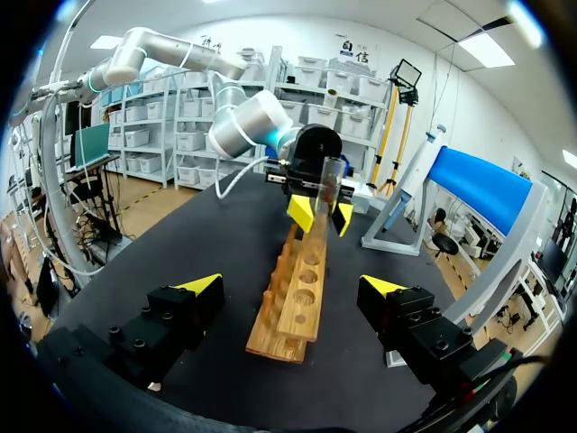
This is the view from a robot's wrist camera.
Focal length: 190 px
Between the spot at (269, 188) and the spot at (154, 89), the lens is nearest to the spot at (269, 188).
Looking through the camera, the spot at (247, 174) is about 765 millimeters away.
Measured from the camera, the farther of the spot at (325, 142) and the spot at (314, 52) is the spot at (314, 52).
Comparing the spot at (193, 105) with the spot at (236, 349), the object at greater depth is the spot at (193, 105).
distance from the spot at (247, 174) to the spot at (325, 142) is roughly 559 millimeters
